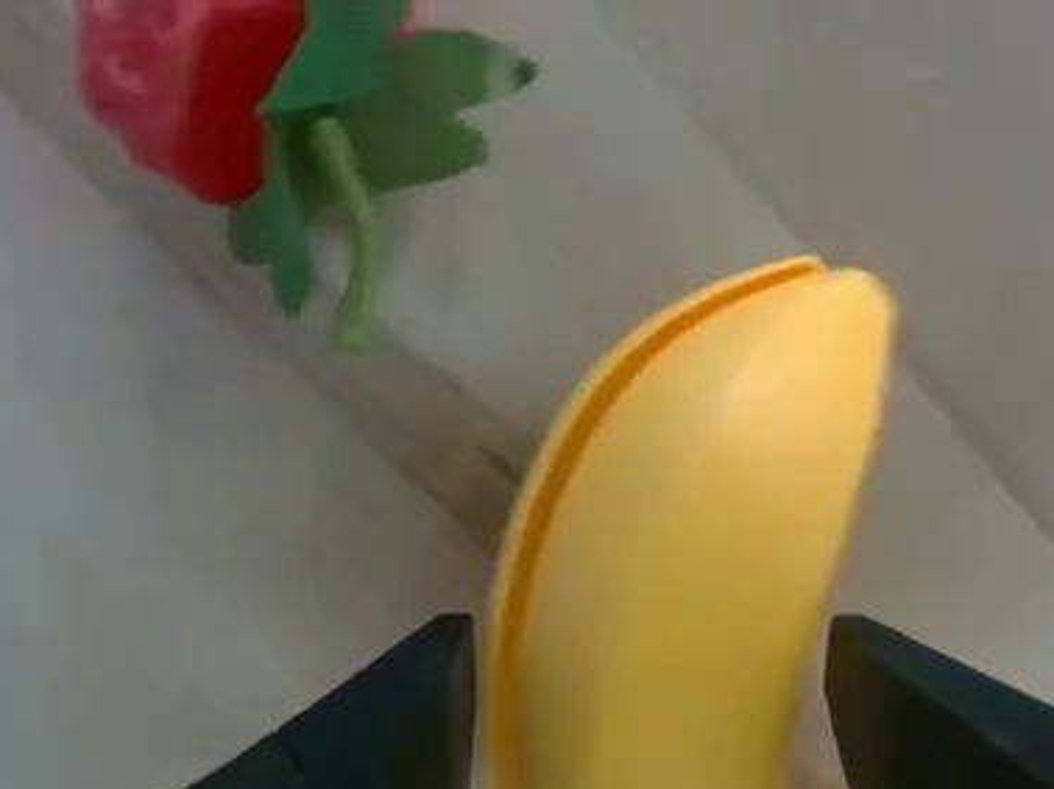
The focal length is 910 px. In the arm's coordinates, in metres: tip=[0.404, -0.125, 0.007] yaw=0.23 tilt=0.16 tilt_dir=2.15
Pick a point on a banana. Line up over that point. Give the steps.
Banana: pixel (662, 656)
Where the gripper would land: (678, 652)
Error right in the image ≈ -0.002 m
Error up in the image ≈ 0.005 m
Image right, in the arm's axes = (cos(yaw), sin(yaw)) = (cos(0.23), sin(0.23)) = (0.974, 0.228)
Image up, in the arm's axes = (-sin(yaw), cos(yaw)) = (-0.228, 0.974)
Move = error right × image right + error up × image up = -0.002 × (0.974, 0.228) + 0.005 × (-0.228, 0.974) = (-0.003, 0.004) m
Goal = tip + move = (0.404, -0.125) + (-0.003, 0.004) = (0.401, -0.121) m
Distance to move = √((-0.003)² + 0.004²) = 0.005 m
Lined up before moving (within 0.02 m)? 0.005 < 0.02, so yes
